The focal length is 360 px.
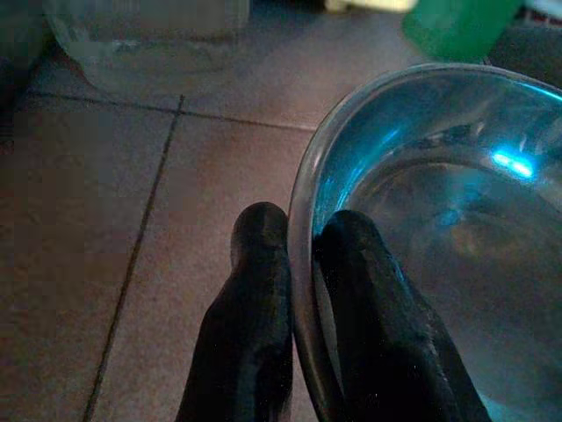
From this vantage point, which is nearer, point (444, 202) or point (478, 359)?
point (478, 359)

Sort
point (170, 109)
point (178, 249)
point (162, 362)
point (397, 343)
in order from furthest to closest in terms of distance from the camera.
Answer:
point (170, 109), point (178, 249), point (162, 362), point (397, 343)

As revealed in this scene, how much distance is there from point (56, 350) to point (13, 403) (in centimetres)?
1.6

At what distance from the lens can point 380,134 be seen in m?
0.131

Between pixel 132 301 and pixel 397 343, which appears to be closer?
pixel 397 343

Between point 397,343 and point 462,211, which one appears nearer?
point 397,343

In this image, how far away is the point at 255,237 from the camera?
80mm

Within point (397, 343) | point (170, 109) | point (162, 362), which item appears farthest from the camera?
point (170, 109)

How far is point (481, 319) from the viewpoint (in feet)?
0.398

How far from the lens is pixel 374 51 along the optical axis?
0.215 m

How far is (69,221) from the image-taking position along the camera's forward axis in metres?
0.130

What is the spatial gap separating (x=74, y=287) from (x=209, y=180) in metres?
0.063

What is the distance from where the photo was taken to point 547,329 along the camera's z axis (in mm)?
123

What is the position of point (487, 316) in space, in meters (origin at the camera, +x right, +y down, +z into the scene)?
(0.071, 0.036, 0.122)

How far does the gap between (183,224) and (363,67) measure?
0.460ft

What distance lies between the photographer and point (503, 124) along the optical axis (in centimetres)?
14.9

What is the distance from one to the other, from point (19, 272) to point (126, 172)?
0.167 ft

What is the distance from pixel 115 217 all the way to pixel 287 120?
0.291ft

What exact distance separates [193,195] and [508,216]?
0.438 feet

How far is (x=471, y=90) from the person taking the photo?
0.138m

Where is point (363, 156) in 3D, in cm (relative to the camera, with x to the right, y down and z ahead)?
(3.0, -2.1, 13.2)

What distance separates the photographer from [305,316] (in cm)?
7.0

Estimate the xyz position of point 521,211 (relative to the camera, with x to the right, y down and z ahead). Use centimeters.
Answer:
(10.2, -0.1, 15.1)
